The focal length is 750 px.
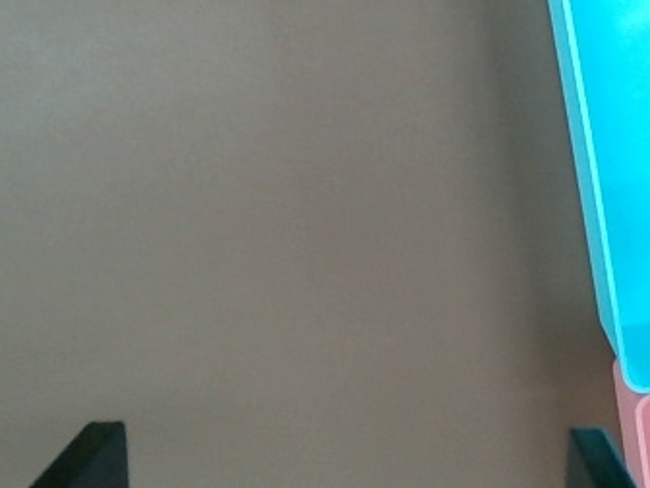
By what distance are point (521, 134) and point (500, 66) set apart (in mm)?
55

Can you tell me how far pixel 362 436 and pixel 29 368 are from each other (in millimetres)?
278

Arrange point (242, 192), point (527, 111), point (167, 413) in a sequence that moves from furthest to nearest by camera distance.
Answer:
point (167, 413), point (242, 192), point (527, 111)

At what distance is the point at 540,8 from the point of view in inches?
21.43

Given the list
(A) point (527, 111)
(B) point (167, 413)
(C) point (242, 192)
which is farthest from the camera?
(B) point (167, 413)

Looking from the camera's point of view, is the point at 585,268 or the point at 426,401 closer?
the point at 585,268

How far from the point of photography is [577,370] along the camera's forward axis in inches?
23.41

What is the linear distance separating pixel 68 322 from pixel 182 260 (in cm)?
10.9

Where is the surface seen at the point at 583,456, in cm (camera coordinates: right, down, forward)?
(4.7, 3.8, 13.4)

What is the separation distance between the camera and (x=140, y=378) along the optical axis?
641mm

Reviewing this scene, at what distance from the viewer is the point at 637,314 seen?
0.579 meters

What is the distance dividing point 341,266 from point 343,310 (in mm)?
36

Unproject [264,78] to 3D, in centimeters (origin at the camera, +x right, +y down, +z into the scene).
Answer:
(-4.7, -12.9, 58.1)

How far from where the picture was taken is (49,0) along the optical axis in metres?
0.591

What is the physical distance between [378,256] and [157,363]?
0.201 meters

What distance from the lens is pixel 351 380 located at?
2.031ft

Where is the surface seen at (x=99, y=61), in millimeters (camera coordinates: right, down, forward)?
(-175, -144, 595)

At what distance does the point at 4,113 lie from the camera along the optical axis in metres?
0.612

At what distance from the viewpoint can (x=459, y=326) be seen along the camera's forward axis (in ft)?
1.967

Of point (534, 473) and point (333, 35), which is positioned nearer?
point (333, 35)

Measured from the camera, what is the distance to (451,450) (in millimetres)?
620

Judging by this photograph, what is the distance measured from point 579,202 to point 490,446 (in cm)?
21.1

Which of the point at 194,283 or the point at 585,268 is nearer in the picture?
the point at 585,268
